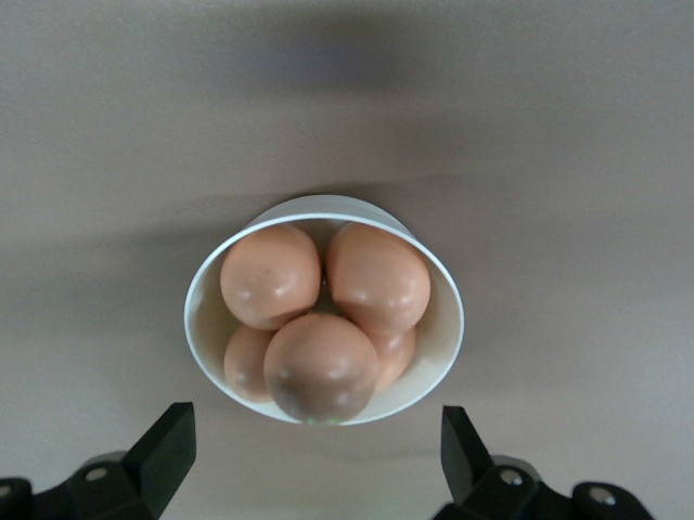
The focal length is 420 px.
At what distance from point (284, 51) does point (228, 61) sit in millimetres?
23

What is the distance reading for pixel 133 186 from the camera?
196 mm

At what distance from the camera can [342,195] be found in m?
0.200

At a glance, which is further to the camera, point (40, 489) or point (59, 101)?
point (40, 489)

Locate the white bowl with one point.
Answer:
(325, 310)

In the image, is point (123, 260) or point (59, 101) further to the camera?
point (123, 260)

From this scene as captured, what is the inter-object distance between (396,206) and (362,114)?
47mm

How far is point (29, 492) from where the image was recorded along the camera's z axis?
0.370 ft

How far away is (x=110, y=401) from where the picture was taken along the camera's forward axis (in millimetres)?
275

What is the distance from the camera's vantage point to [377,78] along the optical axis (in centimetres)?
17.4

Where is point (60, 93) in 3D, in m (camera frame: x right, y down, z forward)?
(-0.121, -0.070, 0.174)

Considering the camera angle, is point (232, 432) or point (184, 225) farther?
point (232, 432)

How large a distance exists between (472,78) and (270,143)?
0.091m

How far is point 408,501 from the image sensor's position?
0.348 metres

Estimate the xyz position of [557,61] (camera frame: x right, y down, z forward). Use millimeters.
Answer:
(86, -83, 172)

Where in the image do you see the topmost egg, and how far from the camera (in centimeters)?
[321,366], 15.9 centimeters

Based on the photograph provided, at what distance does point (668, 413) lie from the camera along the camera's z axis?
0.295 metres

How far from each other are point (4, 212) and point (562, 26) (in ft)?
0.865

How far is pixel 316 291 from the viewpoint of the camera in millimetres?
177
